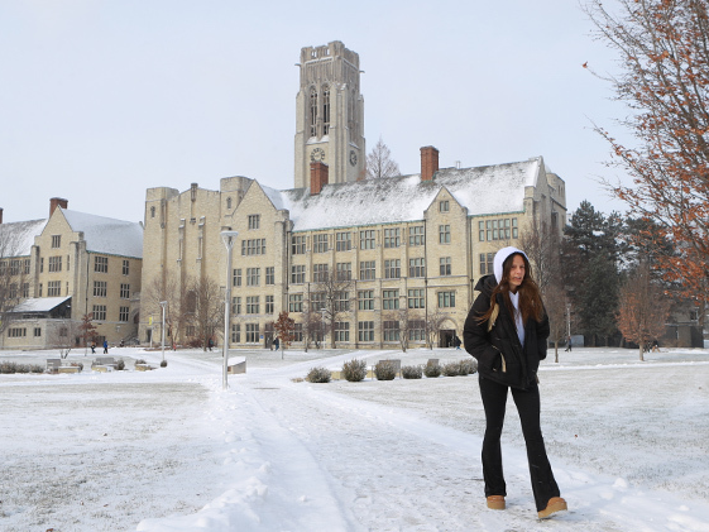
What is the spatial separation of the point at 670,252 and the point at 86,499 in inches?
412

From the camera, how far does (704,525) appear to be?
4762 millimetres

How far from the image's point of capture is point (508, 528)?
4.64 m

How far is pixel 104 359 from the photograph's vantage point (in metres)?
33.3

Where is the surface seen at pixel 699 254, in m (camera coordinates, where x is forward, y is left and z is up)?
(8.71, -4.32, 0.14)

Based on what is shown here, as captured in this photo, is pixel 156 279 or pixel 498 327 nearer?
pixel 498 327

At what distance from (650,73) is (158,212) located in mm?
74392

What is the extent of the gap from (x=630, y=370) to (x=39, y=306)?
65.8 m

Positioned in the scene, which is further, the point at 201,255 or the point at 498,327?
the point at 201,255

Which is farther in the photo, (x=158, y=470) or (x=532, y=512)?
(x=158, y=470)

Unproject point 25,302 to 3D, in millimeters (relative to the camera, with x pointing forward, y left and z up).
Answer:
(76953, 38694, -4313)

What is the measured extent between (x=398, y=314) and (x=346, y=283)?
651 cm

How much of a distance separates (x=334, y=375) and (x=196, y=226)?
52333mm

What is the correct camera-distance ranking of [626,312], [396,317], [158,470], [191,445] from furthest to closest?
[396,317] > [626,312] > [191,445] > [158,470]

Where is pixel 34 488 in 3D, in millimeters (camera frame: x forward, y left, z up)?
(5425, 2652, -1846)

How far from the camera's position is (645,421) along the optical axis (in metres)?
11.1

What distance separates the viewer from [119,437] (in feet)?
28.6

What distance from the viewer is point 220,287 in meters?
70.4

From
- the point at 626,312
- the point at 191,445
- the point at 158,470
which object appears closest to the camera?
the point at 158,470

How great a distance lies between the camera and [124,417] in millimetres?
11295

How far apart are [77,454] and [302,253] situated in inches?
2399

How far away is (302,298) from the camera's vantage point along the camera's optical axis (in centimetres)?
6699

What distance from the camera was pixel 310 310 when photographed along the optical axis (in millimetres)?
61366
